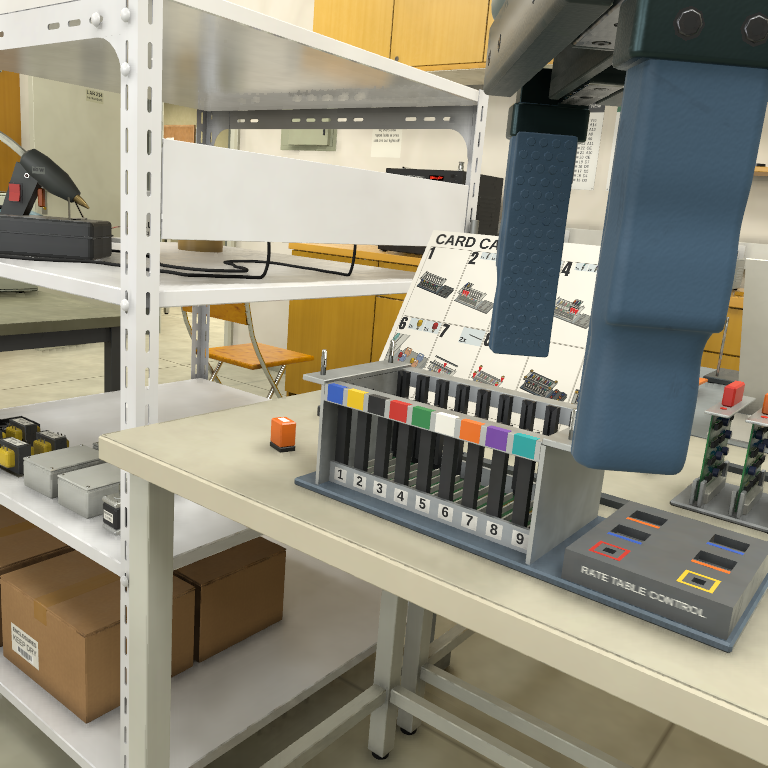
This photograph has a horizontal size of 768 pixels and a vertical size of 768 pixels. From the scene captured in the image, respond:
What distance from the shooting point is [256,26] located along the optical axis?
1.048 m

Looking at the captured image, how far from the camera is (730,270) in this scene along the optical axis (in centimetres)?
12.9

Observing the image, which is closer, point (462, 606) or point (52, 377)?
point (462, 606)

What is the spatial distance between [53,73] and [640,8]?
179.8 centimetres

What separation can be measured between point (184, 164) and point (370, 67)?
1.423 ft

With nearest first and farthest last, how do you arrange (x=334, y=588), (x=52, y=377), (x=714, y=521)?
(x=714, y=521) → (x=334, y=588) → (x=52, y=377)

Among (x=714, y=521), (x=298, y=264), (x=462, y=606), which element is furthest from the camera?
(x=298, y=264)

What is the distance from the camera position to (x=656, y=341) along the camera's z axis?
135 millimetres

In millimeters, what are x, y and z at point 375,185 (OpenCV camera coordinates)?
(-15, -357, 1321)

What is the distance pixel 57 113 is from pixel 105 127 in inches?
15.72

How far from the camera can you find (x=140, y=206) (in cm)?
95.3

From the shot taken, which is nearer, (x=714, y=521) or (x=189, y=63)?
(x=714, y=521)

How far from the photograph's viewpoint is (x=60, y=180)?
4.393 ft

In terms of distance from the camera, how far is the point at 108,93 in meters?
5.049

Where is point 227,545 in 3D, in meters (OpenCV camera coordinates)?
(-0.258, 0.266, 1.212)

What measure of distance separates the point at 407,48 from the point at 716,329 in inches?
149.36

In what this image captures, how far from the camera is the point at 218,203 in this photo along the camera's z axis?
105.4 cm

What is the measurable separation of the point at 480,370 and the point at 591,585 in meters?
0.545

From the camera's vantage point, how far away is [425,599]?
611 millimetres

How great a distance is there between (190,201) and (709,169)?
0.971 metres

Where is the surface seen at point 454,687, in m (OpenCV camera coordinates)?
(0.143, 0.617, 1.494)

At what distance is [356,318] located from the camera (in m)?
3.658
